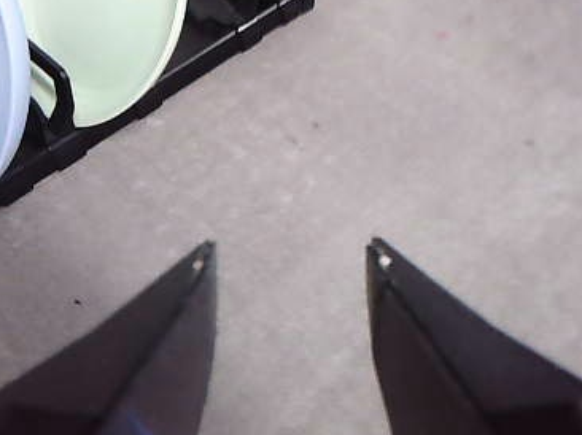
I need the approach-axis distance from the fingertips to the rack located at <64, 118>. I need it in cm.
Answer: 36.4cm
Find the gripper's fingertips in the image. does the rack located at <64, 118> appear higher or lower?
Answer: higher
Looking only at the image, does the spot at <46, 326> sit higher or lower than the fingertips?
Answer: lower
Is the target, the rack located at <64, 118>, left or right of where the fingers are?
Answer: left
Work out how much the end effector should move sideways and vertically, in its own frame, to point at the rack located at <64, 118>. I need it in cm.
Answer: 16.1cm left, then 10.7cm down
